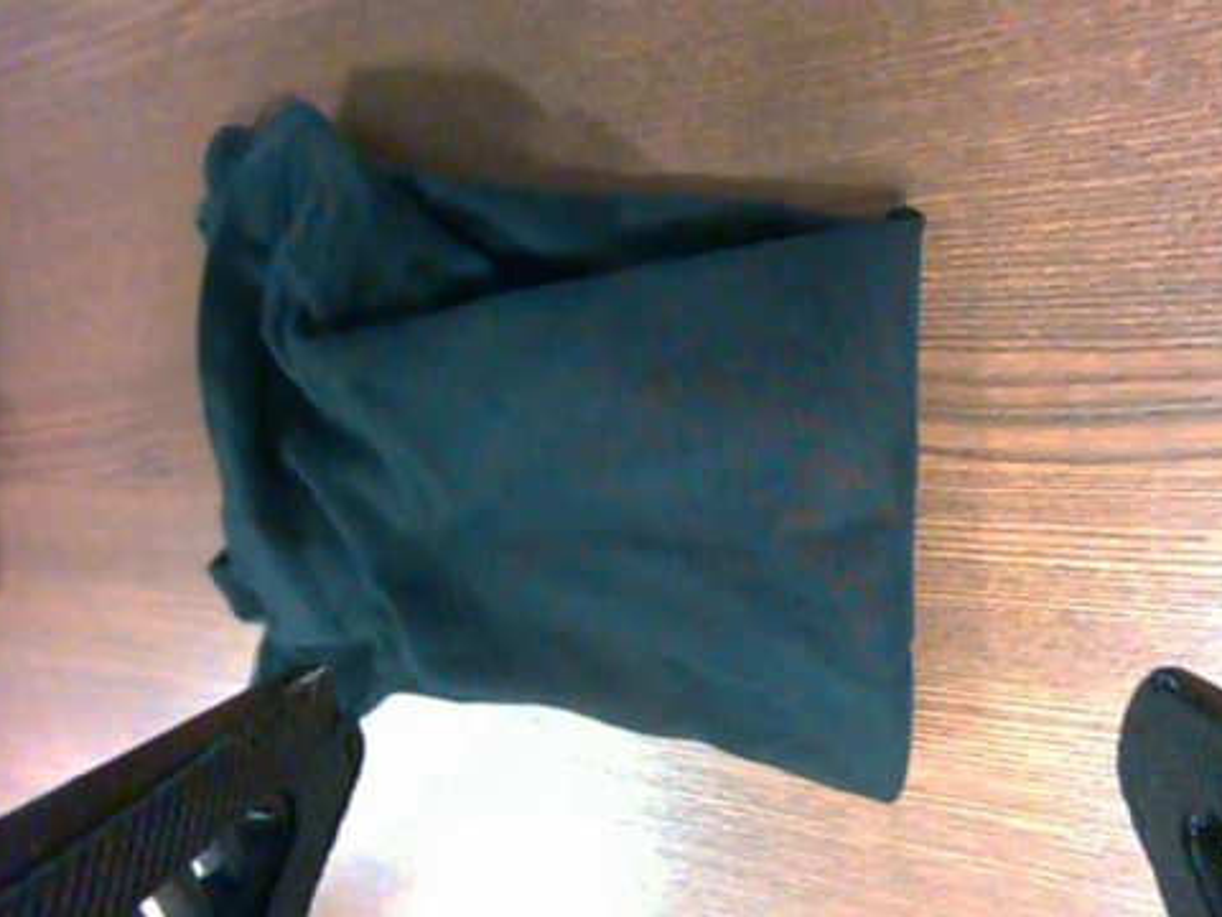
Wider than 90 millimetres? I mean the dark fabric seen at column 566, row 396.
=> yes
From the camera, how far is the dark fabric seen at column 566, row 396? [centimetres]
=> 23.8
